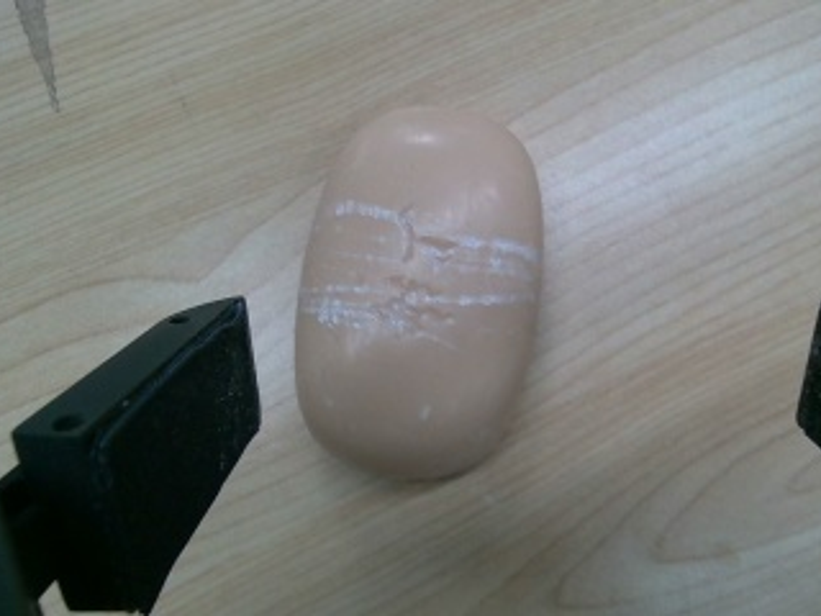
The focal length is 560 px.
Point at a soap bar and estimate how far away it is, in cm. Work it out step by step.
Position in the image: (422, 291)
Opposite edges: (395, 479), (444, 110)
Span in the image = √((444 − 395)² + (479 − 110)²) = 372 px
Real span ≈ 9.1 cm
Distance from the camera = focal length × real span ÷ span in the image = 560 × 9.1 ÷ 372 = 13.7 cm
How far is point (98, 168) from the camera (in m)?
0.161
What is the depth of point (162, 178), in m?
0.160
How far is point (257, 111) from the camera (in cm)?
16.3
